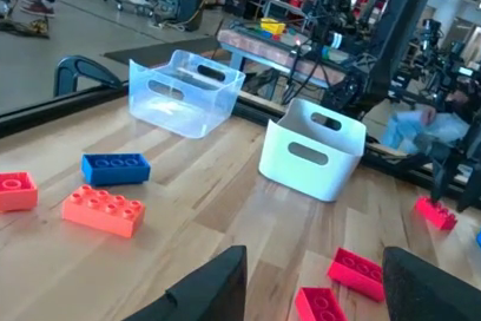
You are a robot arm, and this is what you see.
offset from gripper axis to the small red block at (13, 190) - 246 mm left and 48 mm down
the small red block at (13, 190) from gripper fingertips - 328 mm
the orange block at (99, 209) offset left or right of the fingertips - 180 mm left
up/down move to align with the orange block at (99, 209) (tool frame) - 70 mm down
